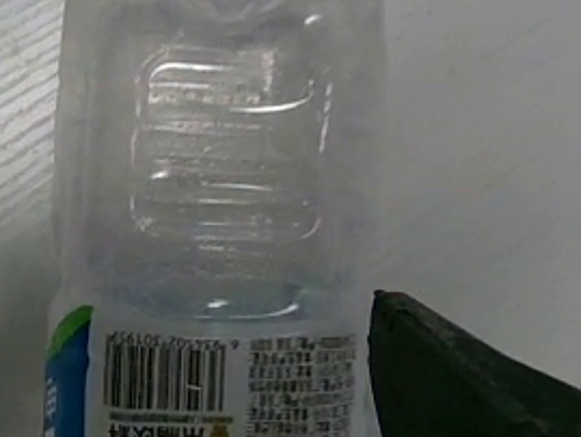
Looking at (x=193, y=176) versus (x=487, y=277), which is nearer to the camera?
(x=193, y=176)

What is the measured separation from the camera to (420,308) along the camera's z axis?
13.4 centimetres

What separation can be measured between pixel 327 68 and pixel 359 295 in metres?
0.08

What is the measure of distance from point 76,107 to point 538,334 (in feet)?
0.46

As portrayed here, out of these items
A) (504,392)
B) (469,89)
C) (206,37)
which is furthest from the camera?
(469,89)

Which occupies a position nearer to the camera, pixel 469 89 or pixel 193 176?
pixel 193 176

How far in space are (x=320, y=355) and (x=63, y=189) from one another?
0.184ft

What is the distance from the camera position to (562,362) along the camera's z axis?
0.772ft

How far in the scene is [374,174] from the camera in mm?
221

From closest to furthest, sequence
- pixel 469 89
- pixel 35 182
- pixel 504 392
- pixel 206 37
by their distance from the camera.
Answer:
pixel 504 392 < pixel 206 37 < pixel 35 182 < pixel 469 89

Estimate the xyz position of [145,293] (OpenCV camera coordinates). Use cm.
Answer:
(-2.6, 1.3, 14.9)

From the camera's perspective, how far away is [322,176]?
15.5cm

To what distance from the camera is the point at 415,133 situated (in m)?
0.22

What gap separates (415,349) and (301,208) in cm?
4.0

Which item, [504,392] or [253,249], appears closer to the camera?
[504,392]

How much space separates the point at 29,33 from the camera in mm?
200

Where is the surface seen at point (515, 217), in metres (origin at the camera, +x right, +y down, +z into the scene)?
(0.057, 0.000, 0.229)

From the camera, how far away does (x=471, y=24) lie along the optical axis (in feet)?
0.73

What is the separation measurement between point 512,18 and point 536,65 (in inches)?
0.54

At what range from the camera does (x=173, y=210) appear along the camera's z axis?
0.488 feet

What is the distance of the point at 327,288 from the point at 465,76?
0.09 m

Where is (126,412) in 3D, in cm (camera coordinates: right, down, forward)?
(-2.9, 3.4, 14.9)

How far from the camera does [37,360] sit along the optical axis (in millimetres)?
206
